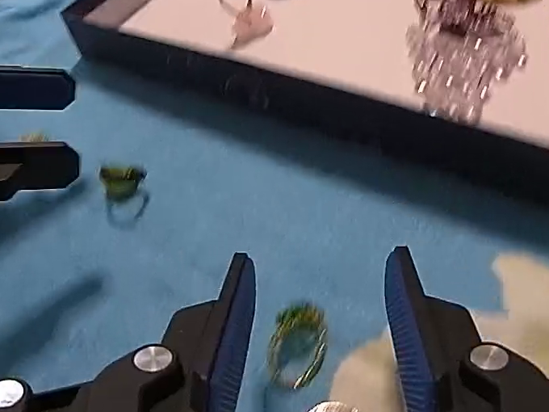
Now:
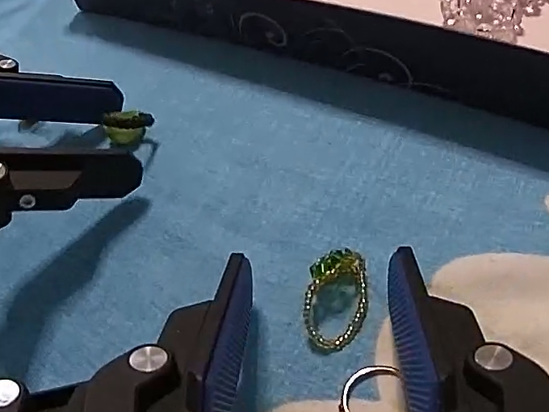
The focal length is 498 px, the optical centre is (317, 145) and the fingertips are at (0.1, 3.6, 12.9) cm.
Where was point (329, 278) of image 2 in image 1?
[291, 327]
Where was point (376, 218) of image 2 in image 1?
[338, 273]
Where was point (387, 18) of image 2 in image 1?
[358, 93]
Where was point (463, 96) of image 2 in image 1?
[426, 162]
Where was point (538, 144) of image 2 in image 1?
[493, 207]
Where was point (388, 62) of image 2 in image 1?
[359, 126]
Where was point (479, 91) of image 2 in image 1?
[440, 159]
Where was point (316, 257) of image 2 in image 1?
[282, 307]
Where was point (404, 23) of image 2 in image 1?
[374, 97]
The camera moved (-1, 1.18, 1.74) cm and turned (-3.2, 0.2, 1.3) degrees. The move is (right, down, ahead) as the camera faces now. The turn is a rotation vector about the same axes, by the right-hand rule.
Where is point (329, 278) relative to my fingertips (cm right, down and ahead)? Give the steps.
In image 1: (291, 327)
Lens distortion: small
Without the rotation = (291, 327) rotated by (3.2, -0.2, -1.3) degrees = (294, 297)
Disparity in x = 294 − 329 = -35 px
Pixels from centre = 294 − 317 = -23 px
Depth = (focal length × move right − pixels from centre × move ahead) ÷ disparity = (498 × (-1) − (-23) × 1.74) ÷ (-35) = (-498 − (-40.02)) ÷ (-35) = -457.98 ÷ (-35) = 13.1 cm
Right of the camera = (x − centre x) × depth ÷ focal length = (329 − 317) × 13.1 ÷ 498 = 0.3 cm
Down from the camera = (y − centre y) × depth ÷ focal length = (278 − 145) × 13.1 ÷ 498 = 3.5 cm
From the fingertips = (right, down, depth) − fingertips = (0.3, 3.5, 13.1) − (0.1, 3.6, 12.9) = (0.2, -0.1, 0.2) cm
Is that point where the fingertips would close? yes
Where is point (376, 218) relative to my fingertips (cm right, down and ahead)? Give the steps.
In image 1: (338, 273)
Lens distortion: small
Without the rotation = (338, 273) rotated by (3.2, -0.2, -1.3) degrees = (339, 243)
Disparity in x = 339 − 376 = -37 px
Pixels from centre = 339 − 317 = 22 px
Depth = (focal length × move right − pixels from centre × move ahead) ÷ disparity = (498 × (-1) − 22 × 1.74) ÷ (-37) = (-498 − 38.28) ÷ (-37) = -536.28 ÷ (-37) = 14.5 cm
Right of the camera = (x − centre x) × depth ÷ focal length = (376 − 317) × 14.5 ÷ 498 = 1.7 cm
Down from the camera = (y − centre y) × depth ÷ focal length = (218 − 145) × 14.5 ÷ 498 = 2.1 cm
From the fingertips = (right, down, depth) − fingertips = (1.7, 2.1, 14.5) − (0.1, 3.6, 12.9) = (1.6, -1.5, 1.6) cm
Is that point where the fingertips would close? no
